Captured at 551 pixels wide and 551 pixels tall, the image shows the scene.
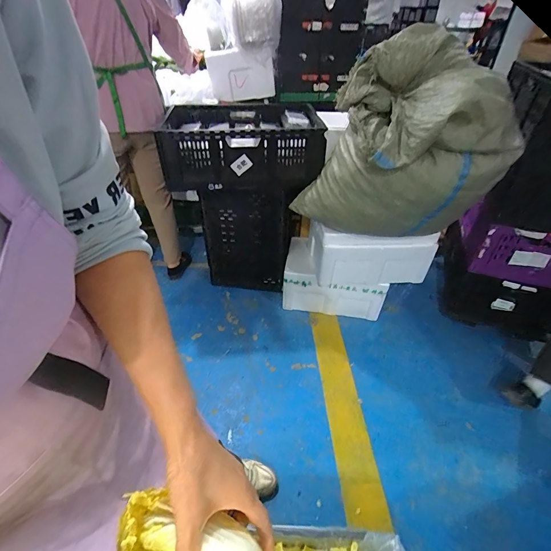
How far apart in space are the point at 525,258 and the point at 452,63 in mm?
739

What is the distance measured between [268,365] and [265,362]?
0.066 ft

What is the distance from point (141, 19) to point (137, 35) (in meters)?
0.052

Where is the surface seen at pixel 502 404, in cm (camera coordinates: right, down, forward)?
(86.2, 49.0, 120.6)

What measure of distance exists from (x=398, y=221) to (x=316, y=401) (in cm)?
72.3

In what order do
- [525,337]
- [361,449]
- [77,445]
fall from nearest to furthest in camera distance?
[77,445] → [361,449] → [525,337]

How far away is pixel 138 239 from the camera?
12.55 inches

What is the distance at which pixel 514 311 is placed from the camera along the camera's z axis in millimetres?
1308

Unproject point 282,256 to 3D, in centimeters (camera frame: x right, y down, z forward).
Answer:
(3.1, -8.8, 150.3)

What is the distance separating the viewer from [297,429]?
1141 mm

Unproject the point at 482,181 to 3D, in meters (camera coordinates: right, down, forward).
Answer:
(0.602, -0.275, 0.925)

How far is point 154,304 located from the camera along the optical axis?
1.048ft

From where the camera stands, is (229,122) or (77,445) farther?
(229,122)

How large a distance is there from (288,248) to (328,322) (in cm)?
38.8

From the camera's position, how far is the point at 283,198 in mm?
1265

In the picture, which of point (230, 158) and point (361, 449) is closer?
point (361, 449)

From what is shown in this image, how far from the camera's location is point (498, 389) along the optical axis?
48.82 inches

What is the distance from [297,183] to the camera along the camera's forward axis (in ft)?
3.861

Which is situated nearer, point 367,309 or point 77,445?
point 77,445

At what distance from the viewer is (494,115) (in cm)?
78.4

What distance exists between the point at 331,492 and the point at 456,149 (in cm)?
105.8

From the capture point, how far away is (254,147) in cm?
113.5

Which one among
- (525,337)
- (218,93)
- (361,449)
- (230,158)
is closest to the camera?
(361,449)
